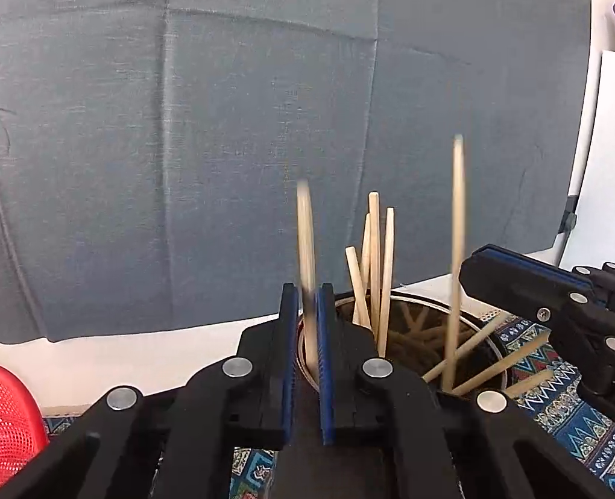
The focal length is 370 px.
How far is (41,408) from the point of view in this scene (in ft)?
0.813

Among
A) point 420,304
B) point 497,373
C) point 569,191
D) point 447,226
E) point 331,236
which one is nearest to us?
point 497,373

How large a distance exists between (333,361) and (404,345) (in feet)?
0.414

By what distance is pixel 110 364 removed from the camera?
328 millimetres

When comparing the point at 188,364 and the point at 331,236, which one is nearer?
the point at 188,364

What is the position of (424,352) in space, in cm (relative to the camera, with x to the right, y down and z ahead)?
(6.4, 5.8, 19.3)

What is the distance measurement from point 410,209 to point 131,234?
0.319 m

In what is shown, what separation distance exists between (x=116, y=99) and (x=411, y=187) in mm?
334

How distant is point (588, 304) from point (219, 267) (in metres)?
0.321

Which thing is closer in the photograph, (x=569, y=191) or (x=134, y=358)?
(x=134, y=358)

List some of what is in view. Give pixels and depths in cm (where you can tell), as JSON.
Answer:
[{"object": "grey cloth", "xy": [187, 82], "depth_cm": 26.9}, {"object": "blurred chopstick", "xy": [305, 233]}, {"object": "black cup", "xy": [337, 492]}]

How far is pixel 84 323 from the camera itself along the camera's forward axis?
32.2 centimetres

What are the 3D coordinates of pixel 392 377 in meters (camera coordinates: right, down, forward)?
(0.019, 0.029, 0.079)

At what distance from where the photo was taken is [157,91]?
0.262m

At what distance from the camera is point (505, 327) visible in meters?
0.444

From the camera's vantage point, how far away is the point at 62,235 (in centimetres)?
27.6

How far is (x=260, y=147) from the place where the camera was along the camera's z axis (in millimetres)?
324

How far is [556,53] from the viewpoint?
478 millimetres
